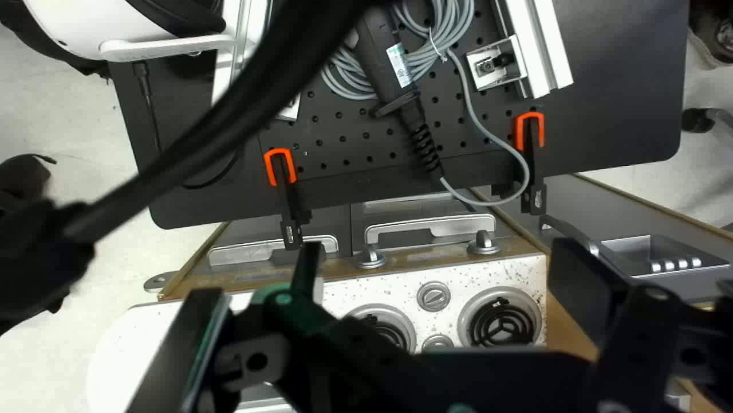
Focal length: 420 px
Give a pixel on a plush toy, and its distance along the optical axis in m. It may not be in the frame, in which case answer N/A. N/A
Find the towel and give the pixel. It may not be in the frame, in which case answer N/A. N/A
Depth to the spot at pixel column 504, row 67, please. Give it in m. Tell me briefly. About 0.424 m.
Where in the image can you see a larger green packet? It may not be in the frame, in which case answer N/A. N/A
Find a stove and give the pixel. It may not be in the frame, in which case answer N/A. column 373, row 293
